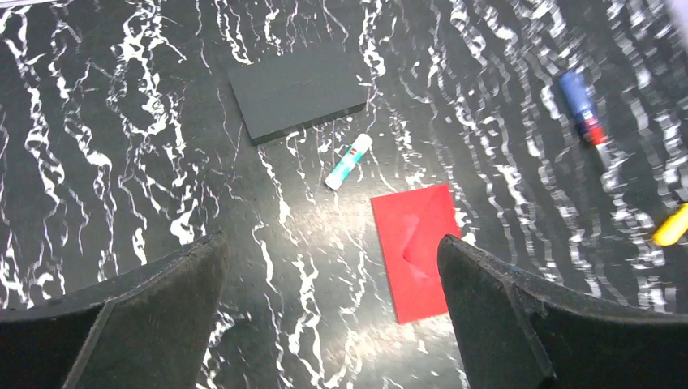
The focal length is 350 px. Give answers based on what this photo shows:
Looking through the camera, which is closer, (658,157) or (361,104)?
(361,104)

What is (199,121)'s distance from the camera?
1.502ft

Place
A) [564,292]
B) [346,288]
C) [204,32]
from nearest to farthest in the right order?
[564,292] < [346,288] < [204,32]

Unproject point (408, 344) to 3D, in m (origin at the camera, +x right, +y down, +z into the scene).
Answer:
(0.089, 0.184, 0.437)

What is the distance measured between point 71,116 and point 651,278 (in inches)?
32.15

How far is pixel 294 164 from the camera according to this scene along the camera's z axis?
462 mm

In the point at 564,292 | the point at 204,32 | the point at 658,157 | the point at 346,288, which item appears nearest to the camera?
the point at 564,292

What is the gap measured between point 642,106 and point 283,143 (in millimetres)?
566

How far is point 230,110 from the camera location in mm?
466

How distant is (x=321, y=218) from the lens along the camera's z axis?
1.488 feet

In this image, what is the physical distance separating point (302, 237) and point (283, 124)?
0.146 metres

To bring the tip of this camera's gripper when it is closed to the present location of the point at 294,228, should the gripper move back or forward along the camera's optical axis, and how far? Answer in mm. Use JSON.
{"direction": "forward", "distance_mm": 298}

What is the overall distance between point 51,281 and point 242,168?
0.254 metres

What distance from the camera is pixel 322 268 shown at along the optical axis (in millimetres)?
442

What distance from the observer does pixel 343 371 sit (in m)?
0.422

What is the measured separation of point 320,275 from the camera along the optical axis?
1.444ft

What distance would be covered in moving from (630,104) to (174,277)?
0.699 metres

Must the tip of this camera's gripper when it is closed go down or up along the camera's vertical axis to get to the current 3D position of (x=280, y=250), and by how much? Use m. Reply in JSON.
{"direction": "down", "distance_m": 0.049}

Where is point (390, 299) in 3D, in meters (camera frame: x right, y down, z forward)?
(0.067, 0.129, 0.445)

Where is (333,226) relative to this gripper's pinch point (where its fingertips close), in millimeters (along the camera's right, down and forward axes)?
(-4, 19, 304)

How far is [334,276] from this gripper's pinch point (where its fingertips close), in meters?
0.303

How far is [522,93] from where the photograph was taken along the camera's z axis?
52.6 cm

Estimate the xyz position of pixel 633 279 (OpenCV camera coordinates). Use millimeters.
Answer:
(419, 115, 491)

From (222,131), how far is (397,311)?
1.058 feet

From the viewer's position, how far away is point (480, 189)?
48.8 centimetres

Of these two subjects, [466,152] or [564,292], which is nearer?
[564,292]

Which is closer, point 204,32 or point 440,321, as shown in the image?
point 440,321
